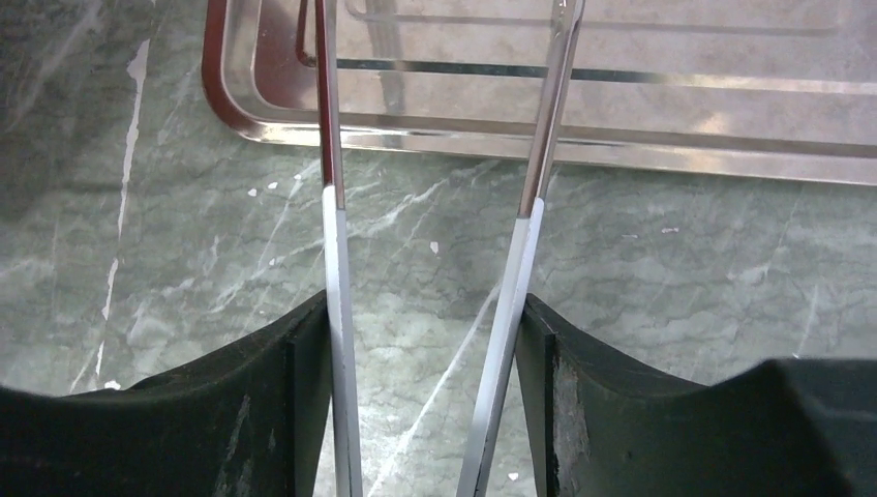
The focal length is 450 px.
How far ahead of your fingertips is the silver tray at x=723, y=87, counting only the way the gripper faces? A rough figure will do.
10 cm.
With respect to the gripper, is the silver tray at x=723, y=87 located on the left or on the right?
Right.
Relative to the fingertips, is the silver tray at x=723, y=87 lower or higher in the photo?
Higher.
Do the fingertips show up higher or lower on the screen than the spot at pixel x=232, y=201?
Lower.
